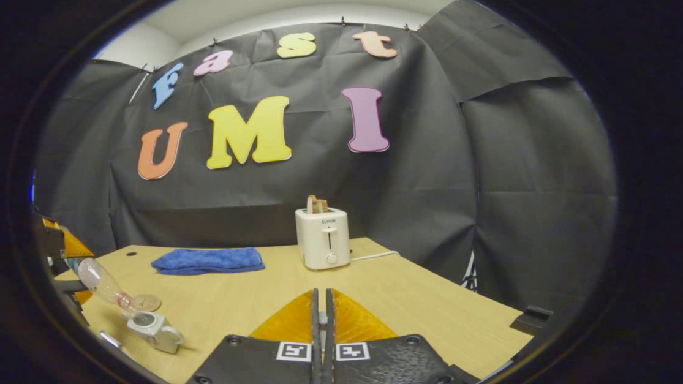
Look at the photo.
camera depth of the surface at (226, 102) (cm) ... 71.1
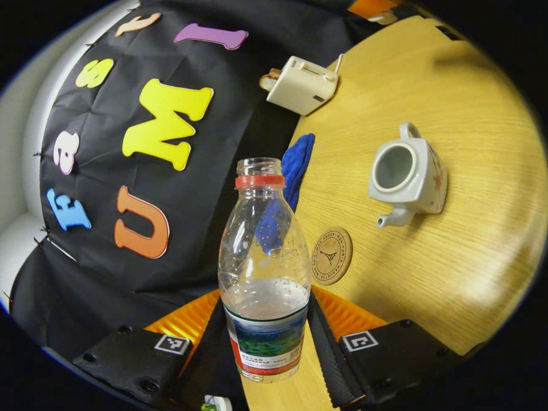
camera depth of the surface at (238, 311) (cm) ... 9.2
